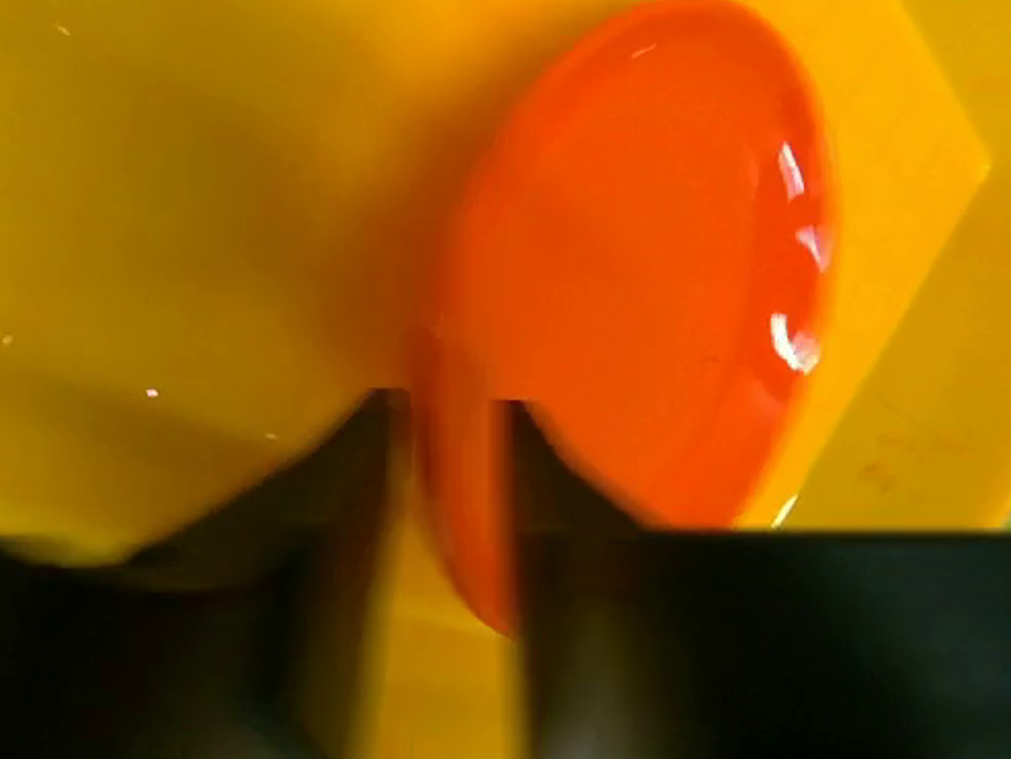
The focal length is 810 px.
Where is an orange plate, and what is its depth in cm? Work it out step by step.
Location: (628, 284)
Endpoints: (475, 607), (766, 26)
Size in the image = sqrt((766 - 475)**2 + (607 - 26)**2) = 650 px
Real size ~ 15.0 cm
Depth = focal length * real size / size in the image = 810 * 15.0 / 650 = 18.7 cm
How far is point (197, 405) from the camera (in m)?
0.160
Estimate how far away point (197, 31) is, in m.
0.137
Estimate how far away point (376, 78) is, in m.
0.157
